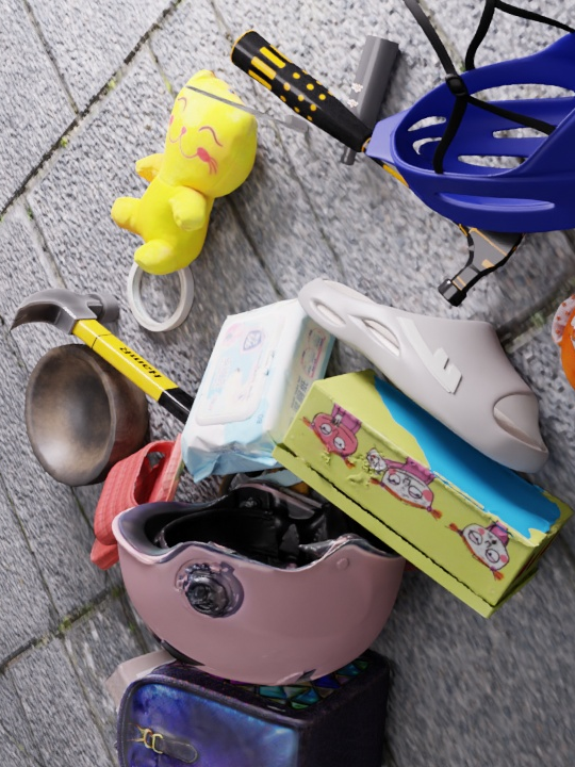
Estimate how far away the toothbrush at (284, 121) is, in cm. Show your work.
Opposite edges: (185, 86), (308, 128)
Real size across the view ≈ 11.5 cm
Size in the image = √((308 - 185)² + (128 - 86)²) = 130 px
Focal length ≈ 980 px
Distance from the camera = focal length · real size / size in the image = 980 · 11.5 / 130 = 86.7 cm
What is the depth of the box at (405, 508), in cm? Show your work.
Opposite edges: (300, 407), (536, 569)
Real size across the view ≈ 23.5 cm
Size in the image = √((536 - 300)² + (569 - 407)²) = 286 px
Distance from the camera = focal length · real size / size in the image = 980 · 23.5 / 286 = 80.5 cm
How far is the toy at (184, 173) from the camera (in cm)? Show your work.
Opposite edges: (236, 94), (135, 262)
Real size across the view ≈ 19.8 cm
Size in the image = √((236 - 135)² + (262 - 94)²) = 196 px
Distance from the camera = focal length · real size / size in the image = 980 · 19.8 / 196 = 99.0 cm
